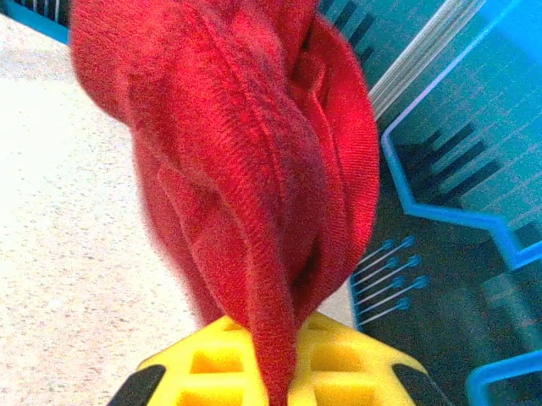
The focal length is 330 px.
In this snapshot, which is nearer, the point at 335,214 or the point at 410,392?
the point at 410,392

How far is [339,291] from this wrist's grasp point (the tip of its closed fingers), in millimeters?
500

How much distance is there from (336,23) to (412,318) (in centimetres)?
53.0

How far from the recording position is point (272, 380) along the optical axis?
0.061m

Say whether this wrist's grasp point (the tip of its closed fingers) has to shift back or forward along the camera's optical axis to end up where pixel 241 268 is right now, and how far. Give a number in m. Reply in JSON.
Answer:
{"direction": "back", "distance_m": 0.023}

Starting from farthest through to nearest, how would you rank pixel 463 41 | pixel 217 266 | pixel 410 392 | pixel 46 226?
pixel 463 41 > pixel 46 226 > pixel 217 266 > pixel 410 392

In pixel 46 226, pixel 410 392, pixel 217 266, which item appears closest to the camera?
pixel 410 392

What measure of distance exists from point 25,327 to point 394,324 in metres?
0.464

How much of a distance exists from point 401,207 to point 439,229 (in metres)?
0.092

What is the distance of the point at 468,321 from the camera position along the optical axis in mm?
402

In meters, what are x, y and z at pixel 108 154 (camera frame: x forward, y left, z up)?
(0.495, 0.246, 0.078)

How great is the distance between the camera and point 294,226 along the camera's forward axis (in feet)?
0.213

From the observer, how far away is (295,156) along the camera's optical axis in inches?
2.38

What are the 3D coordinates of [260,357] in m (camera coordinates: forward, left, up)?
(0.063, 0.002, -0.029)

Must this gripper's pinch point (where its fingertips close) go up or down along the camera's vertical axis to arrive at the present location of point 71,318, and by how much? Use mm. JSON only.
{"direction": "down", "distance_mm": 84}

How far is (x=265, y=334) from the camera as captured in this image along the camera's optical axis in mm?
60

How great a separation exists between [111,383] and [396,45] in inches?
28.16

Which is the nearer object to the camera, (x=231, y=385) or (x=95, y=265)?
(x=231, y=385)

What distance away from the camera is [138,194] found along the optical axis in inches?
18.86

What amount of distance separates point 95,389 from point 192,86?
369mm

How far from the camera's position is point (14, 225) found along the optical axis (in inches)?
14.65

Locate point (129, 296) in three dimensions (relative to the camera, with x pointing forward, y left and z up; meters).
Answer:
(0.390, 0.168, -0.107)

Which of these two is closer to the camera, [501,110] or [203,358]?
[203,358]

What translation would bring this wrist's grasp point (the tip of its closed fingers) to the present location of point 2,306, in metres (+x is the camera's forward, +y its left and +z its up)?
(0.230, 0.267, -0.064)

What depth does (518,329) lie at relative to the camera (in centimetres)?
35.3

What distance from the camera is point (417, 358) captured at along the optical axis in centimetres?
44.4
